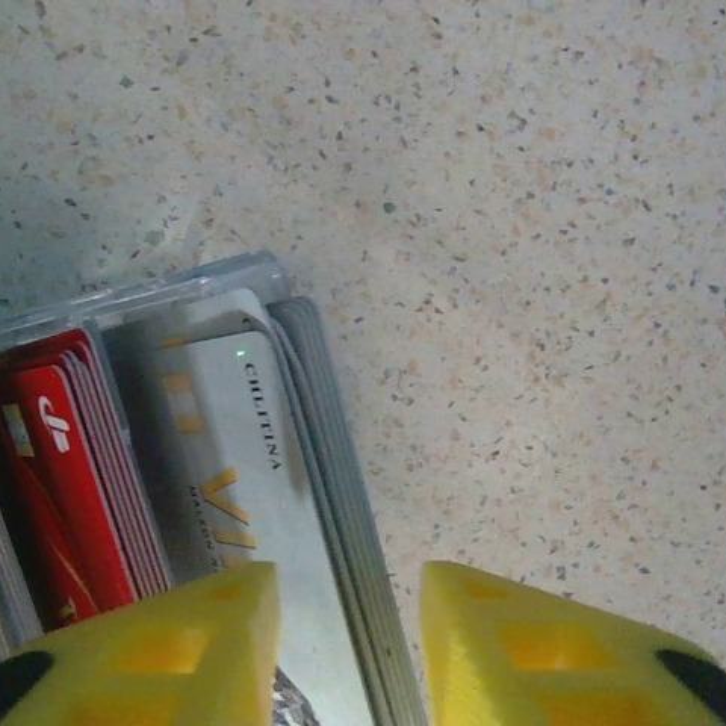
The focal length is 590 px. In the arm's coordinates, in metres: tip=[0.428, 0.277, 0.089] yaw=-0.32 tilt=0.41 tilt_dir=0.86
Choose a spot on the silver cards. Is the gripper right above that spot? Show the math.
Silver cards: at (239, 439)
Spot straight below the gripper: (341, 572)
Gap right in the image ~ -0.017 m
Gap up in the image ~ 0.022 m
Image right, in the arm's axes = (cos(yaw), sin(yaw)) = (cos(-0.32), sin(-0.32)) = (0.949, -0.315)
Image up, in the arm's axes = (-sin(yaw), cos(yaw)) = (0.315, 0.949)
Move = gap right * image right + gap up * image up = -0.017 * (0.949, -0.315) + 0.022 * (0.315, 0.949) = (-0.009, 0.026) m
Target = tip + move = (0.428, 0.277) + (-0.009, 0.026) = (0.419, 0.303) m
Distance to move = sqrt((-0.009)**2 + 0.026**2) = 0.028 m
Lined up (within 0.02 m)? 0.028 >= 0.02, so no
